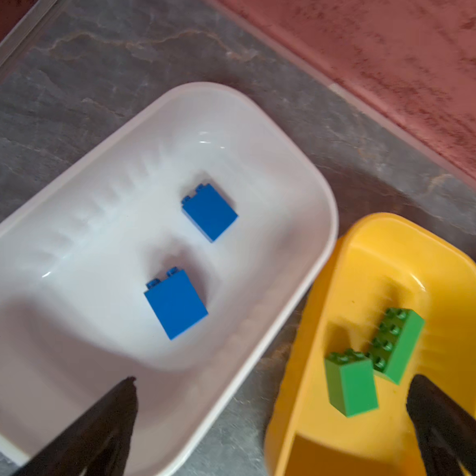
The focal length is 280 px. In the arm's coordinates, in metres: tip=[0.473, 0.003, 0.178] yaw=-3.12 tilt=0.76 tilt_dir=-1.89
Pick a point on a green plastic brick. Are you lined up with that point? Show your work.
Green plastic brick: at (347, 367)
Where the gripper would land if lowered straight down: (216, 342)
Offset right in the image ≈ 0.107 m
Offset up in the image ≈ -0.020 m
Image right, in the arm's axes = (cos(yaw), sin(yaw)) = (cos(-3.12), sin(-3.12)) = (-1.000, -0.022)
Image up, in the arm's axes = (-sin(yaw), cos(yaw)) = (0.022, -1.000)
Move = offset right × image right + offset up × image up = 0.107 × (-1.000, -0.022) + (-0.020) × (0.022, -1.000) = (-0.107, 0.018) m
Target = tip + move = (0.473, 0.003) + (-0.107, 0.018) = (0.366, 0.021) m
Distance to move = √((-0.107)² + 0.018²) = 0.109 m
Lined up (within 0.02 m)? 0.109 ≥ 0.02, so no
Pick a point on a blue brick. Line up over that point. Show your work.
Blue brick: at (209, 211)
Where the gripper would land if lowered straight down: (216, 342)
Offset right in the image ≈ -0.013 m
Offset up in the image ≈ 0.103 m
Image right, in the arm's axes = (cos(yaw), sin(yaw)) = (cos(-3.12), sin(-3.12)) = (-1.000, -0.022)
Image up, in the arm's axes = (-sin(yaw), cos(yaw)) = (0.022, -1.000)
Move = offset right × image right + offset up × image up = -0.013 × (-1.000, -0.022) + 0.103 × (0.022, -1.000) = (0.015, -0.103) m
Target = tip + move = (0.473, 0.003) + (0.015, -0.103) = (0.488, -0.100) m
Distance to move = √(0.015² + (-0.103)²) = 0.104 m
Lined up to begin with (within 0.02 m)? 0.104 ≥ 0.02, so no
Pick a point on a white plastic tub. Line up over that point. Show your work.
White plastic tub: at (38, 324)
Where the gripper would land if lowered straight down: (216, 342)
Offset right in the image ≈ -0.131 m
Offset up in the image ≈ 0.017 m
Image right, in the arm's axes = (cos(yaw), sin(yaw)) = (cos(-3.12), sin(-3.12)) = (-1.000, -0.022)
Image up, in the arm's axes = (-sin(yaw), cos(yaw)) = (0.022, -1.000)
Move = offset right × image right + offset up × image up = -0.131 × (-1.000, -0.022) + 0.017 × (0.022, -1.000) = (0.131, -0.014) m
Target = tip + move = (0.473, 0.003) + (0.131, -0.014) = (0.604, -0.011) m
Distance to move = √(0.131² + (-0.014)²) = 0.132 m
Lined up to begin with (within 0.02 m)? 0.132 ≥ 0.02, so no
